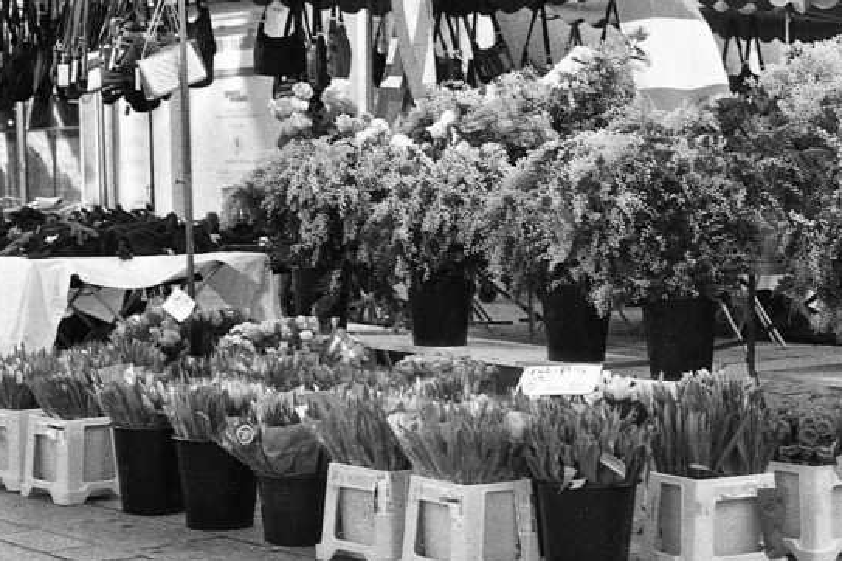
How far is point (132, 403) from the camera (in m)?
6.789
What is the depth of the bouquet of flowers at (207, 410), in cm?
643.4
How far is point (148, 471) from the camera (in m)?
6.797
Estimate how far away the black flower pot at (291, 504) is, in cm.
615.6
